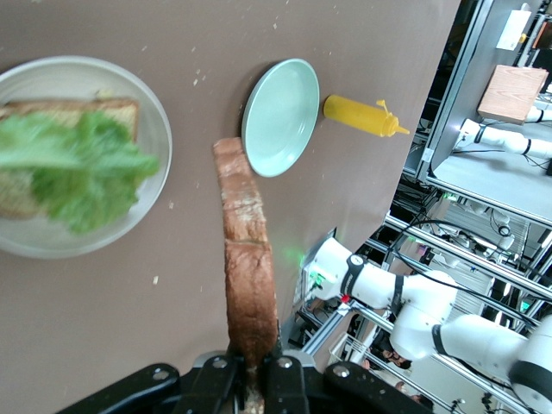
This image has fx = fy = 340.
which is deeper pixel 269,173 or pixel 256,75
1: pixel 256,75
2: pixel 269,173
2
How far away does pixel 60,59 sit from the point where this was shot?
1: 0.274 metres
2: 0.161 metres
1
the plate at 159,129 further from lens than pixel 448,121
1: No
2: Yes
1
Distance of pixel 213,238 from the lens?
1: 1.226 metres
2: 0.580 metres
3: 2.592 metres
2
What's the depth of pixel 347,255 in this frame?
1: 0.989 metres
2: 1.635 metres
1
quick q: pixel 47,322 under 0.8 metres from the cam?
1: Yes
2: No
1
